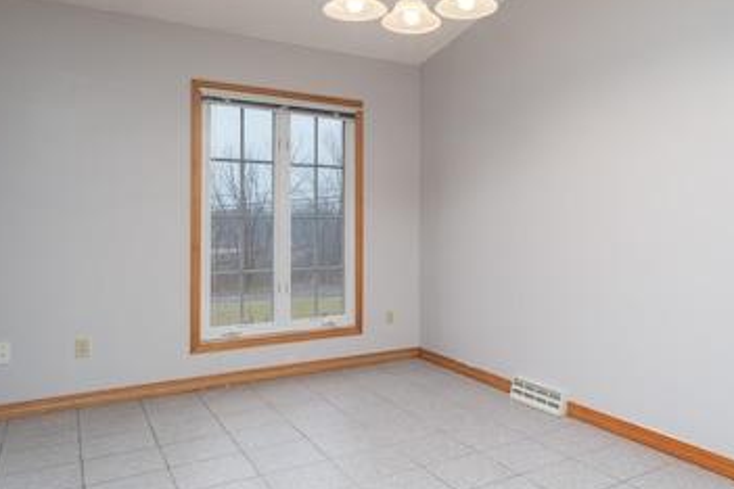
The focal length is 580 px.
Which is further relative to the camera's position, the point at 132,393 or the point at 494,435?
the point at 132,393

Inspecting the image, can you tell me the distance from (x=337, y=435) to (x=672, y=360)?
1.77 meters

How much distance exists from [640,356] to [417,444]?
1244 millimetres

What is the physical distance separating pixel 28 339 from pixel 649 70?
3763 mm

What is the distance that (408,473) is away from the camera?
8.90 feet

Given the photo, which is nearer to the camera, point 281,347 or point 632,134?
point 632,134

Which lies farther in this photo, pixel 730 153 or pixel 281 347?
pixel 281 347

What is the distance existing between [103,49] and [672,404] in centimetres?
386

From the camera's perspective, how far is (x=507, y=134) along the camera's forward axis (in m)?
3.81

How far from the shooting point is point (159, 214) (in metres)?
4.08

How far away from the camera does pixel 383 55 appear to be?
182 inches

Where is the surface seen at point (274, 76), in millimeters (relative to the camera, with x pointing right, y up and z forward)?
(-621, 1212, 4336)

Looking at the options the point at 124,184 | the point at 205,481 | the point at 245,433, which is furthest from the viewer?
the point at 124,184

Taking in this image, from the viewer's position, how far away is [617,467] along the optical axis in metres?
2.61

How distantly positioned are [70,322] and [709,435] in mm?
3602

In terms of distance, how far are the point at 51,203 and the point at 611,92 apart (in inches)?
129

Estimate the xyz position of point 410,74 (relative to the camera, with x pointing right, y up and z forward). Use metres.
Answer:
(0.39, 1.42, 4.82)

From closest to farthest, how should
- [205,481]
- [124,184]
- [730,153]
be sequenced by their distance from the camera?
[730,153] < [205,481] < [124,184]

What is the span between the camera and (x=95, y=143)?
3.91 m

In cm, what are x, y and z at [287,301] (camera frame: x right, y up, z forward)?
(-54, -41, 451)

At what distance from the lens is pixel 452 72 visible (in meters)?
4.40

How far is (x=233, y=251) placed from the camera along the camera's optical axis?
171 inches

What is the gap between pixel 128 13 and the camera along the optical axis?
155 inches
